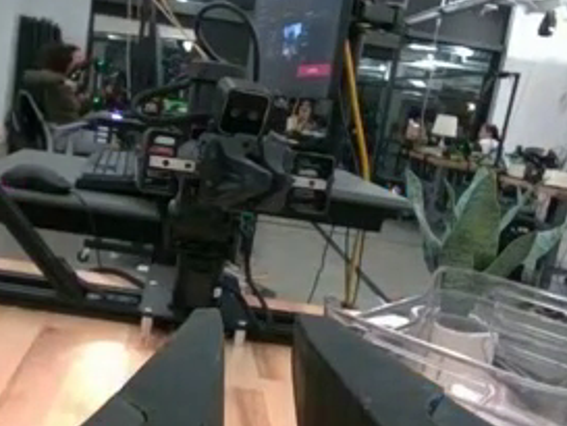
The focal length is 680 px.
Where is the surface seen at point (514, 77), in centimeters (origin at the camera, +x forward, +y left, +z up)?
(582.6, -187.6, 111.5)

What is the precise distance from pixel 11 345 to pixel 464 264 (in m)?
0.47

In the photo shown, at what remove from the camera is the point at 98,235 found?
3.671ft

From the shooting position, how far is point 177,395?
73 millimetres

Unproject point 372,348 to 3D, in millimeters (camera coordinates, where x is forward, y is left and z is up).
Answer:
(88, -11, -17)

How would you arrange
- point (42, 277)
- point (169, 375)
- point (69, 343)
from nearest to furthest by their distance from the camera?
1. point (169, 375)
2. point (69, 343)
3. point (42, 277)

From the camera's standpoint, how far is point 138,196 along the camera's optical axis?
1200mm

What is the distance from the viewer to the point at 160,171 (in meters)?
0.60

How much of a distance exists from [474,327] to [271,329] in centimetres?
22.7

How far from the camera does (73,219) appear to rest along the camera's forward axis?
1.09 meters

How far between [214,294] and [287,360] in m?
0.12

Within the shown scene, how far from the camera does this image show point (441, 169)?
19.695 ft

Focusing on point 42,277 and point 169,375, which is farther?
point 42,277

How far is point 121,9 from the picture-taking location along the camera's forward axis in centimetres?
537.7

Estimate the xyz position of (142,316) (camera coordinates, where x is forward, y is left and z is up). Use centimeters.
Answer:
(77.3, 16.7, -12.2)

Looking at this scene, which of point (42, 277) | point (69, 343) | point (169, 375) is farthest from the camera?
point (42, 277)

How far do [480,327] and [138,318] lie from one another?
38.1 cm

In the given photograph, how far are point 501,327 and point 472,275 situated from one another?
6.2 centimetres

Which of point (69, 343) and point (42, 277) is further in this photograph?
point (42, 277)

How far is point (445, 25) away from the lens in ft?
19.43

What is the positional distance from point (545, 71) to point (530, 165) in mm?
830

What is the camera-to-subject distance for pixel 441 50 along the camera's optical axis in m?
5.93
